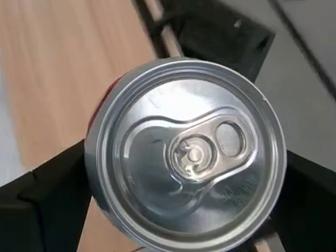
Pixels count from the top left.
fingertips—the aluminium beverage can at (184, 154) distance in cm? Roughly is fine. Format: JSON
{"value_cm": 3}
